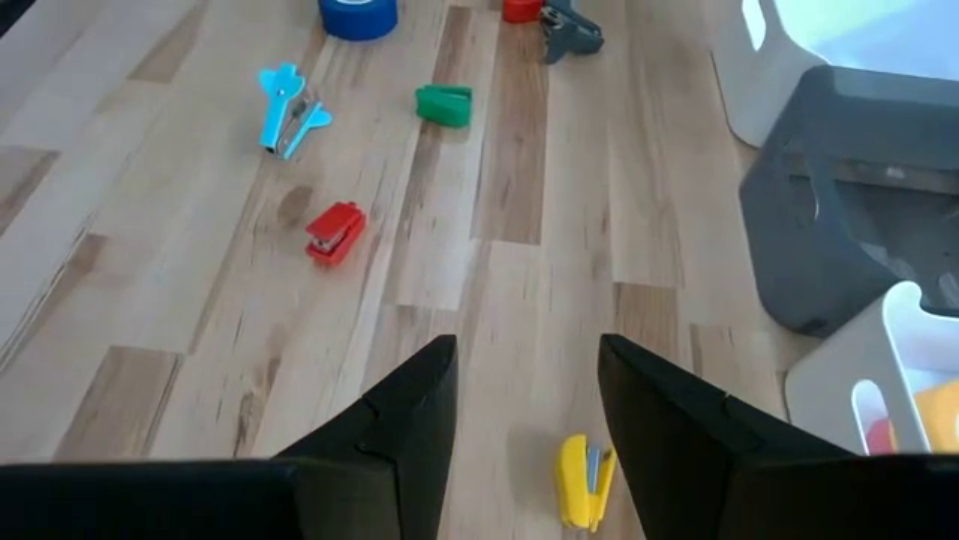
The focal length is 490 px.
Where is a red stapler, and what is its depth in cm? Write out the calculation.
Location: (337, 227)
Endpoints: (311, 256), (358, 209)
Apparent span = sqrt((358 - 311)^2 + (256 - 209)^2) = 66 px
True span: about 3.7 cm
Depth = focal length * true span / apparent span = 490 * 3.7 / 66 = 27.5 cm
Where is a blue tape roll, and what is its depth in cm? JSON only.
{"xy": [348, 27], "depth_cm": 36.7}
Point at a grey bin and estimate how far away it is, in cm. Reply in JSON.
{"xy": [850, 185], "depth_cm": 33.4}
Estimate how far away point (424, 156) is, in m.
0.324
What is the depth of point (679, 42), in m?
0.402
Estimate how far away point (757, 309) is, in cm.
28.5
